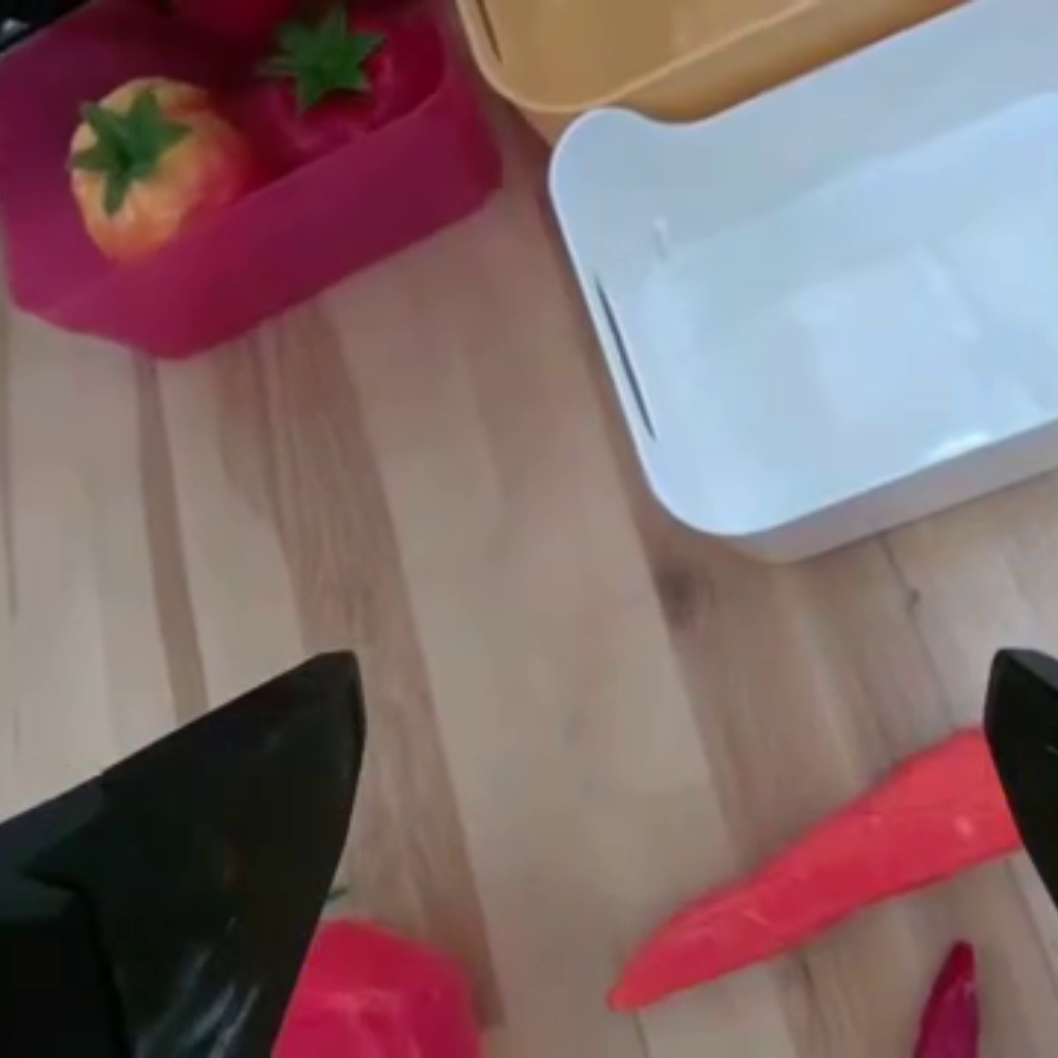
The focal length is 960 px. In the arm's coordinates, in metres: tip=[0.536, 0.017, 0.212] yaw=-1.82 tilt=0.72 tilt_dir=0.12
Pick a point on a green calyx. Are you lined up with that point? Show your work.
Green calyx: at (136, 133)
Where the gripper would land if it went straight down: (820, 789)
Gap right in the picture ~ -0.225 m
Gap up in the picture ~ 0.233 m
Picture right, in the arm's axes = (cos(yaw), sin(yaw)) = (cos(-1.82), sin(-1.82)) = (-0.247, -0.969)
Picture up, in the arm's axes = (-sin(yaw), cos(yaw)) = (0.969, -0.247)
Move = gap right * picture right + gap up * picture up = -0.225 * (-0.247, -0.969) + 0.233 * (0.969, -0.247) = (0.281, 0.160) m
Goal = tip + move = (0.536, 0.017) + (0.281, 0.160) = (0.817, 0.177) m
Length of the move = sqrt(0.281**2 + 0.160**2) = 0.323 m
Lined up (within 0.02 m)? 0.323 >= 0.02, so no
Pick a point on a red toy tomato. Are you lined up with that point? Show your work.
Red toy tomato: at (351, 72)
Where the gripper would land if it went straight down: (820, 789)
Gap right in the picture ~ -0.137 m
Gap up in the picture ~ 0.240 m
Picture right, in the arm's axes = (cos(yaw), sin(yaw)) = (cos(-1.82), sin(-1.82)) = (-0.247, -0.969)
Picture up, in the arm's axes = (-sin(yaw), cos(yaw)) = (0.969, -0.247)
Move = gap right * picture right + gap up * picture up = -0.137 * (-0.247, -0.969) + 0.240 * (0.969, -0.247) = (0.266, 0.073) m
Goal = tip + move = (0.536, 0.017) + (0.266, 0.073) = (0.802, 0.090) m
Length of the move = sqrt(0.266**2 + 0.073**2) = 0.276 m
Lined up (within 0.02 m)? 0.276 >= 0.02, so no
